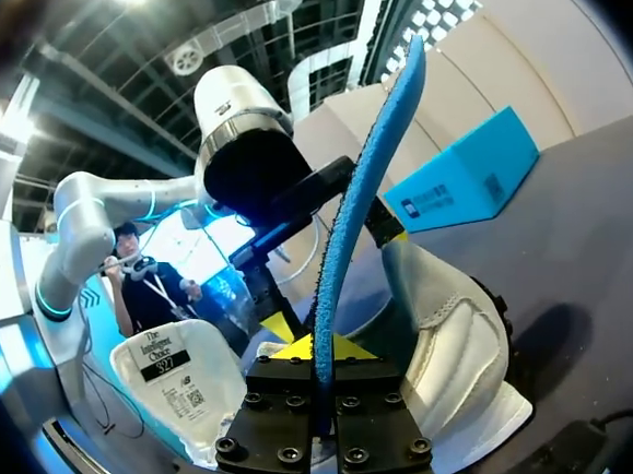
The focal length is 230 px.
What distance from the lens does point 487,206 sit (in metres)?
0.311

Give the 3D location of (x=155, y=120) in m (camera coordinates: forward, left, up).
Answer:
(3.487, 3.360, 2.487)

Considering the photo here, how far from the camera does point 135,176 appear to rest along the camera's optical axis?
3.822 m

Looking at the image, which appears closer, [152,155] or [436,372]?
[436,372]

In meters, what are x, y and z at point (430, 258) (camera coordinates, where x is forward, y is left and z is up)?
(0.099, -0.054, -0.010)

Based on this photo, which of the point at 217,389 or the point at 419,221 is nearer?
the point at 217,389

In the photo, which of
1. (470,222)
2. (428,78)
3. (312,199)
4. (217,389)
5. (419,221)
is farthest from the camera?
(428,78)

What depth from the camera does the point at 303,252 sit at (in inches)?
77.09

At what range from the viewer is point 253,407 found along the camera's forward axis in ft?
0.194

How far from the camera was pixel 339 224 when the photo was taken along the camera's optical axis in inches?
3.06

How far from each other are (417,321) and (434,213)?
45.7 cm

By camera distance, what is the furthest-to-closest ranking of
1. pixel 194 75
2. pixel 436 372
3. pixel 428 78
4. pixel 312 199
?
pixel 194 75 → pixel 428 78 → pixel 312 199 → pixel 436 372

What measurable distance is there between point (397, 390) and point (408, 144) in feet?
7.179

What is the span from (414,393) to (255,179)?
15.7 cm

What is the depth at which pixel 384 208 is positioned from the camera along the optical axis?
0.158 meters

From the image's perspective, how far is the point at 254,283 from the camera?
0.585 ft

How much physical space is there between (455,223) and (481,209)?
0.097 meters

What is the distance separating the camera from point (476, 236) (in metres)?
0.310

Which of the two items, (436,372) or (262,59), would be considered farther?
(262,59)

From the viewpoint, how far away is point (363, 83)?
16.779 ft

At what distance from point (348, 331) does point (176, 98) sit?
525.8cm

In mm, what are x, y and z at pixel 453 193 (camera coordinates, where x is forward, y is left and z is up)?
(375, -256, 85)

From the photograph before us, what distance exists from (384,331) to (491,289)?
0.151 meters
